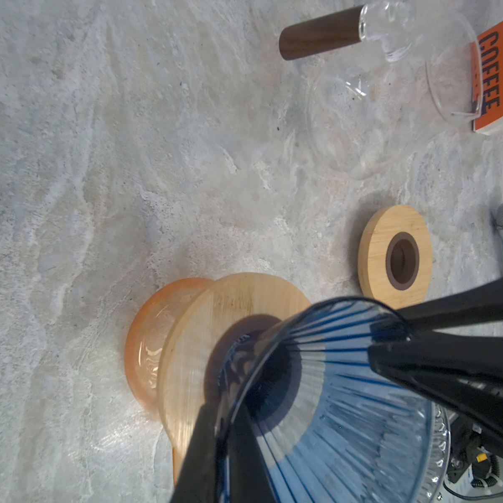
[INFO] gripper lateral delta to the brown handle at pixel column 323, row 34 (inches; use signs: + is right): +3
[INFO] remaining stroke from the gripper tips to the brown handle at pixel column 323, row 34 (inches): 8
[INFO] Image up/down needed from the gripper's centerline for the brown handle at pixel column 323, row 34: up
